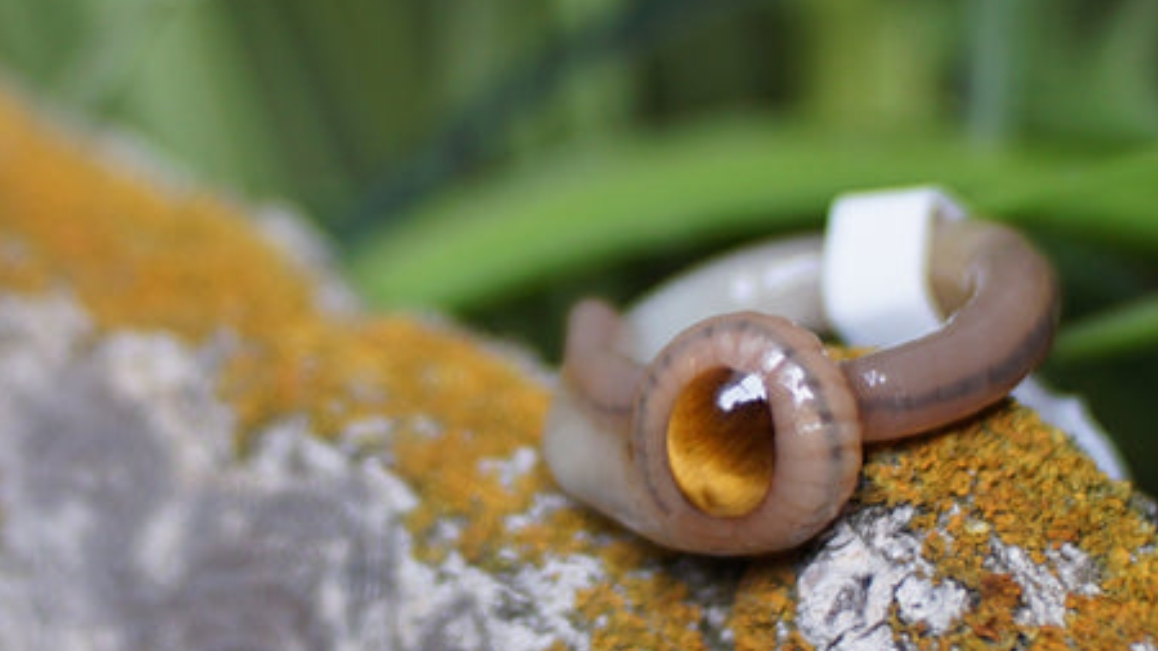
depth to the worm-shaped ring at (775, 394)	9.0 cm
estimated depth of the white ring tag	10.5 cm
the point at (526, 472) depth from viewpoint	10.6 cm
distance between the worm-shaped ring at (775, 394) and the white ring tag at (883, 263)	1.9 cm
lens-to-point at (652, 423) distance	9.3 cm
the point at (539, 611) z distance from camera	9.7 cm
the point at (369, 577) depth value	10.5 cm
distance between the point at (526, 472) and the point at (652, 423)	1.6 cm
